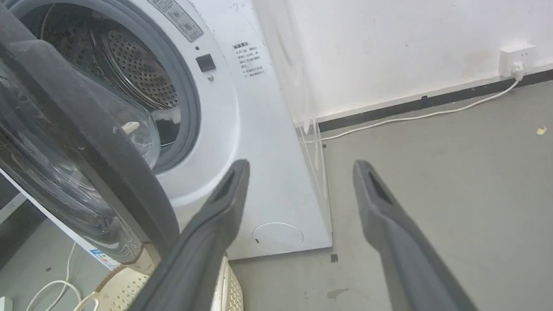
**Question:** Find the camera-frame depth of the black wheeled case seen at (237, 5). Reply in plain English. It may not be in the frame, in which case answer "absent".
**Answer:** absent

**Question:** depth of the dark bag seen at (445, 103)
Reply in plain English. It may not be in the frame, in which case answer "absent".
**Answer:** absent

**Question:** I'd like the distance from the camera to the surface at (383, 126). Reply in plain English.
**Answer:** The camera is 93.8 centimeters from the surface at (383, 126).

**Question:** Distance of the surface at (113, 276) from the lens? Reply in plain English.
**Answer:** 57.2 centimeters or so.

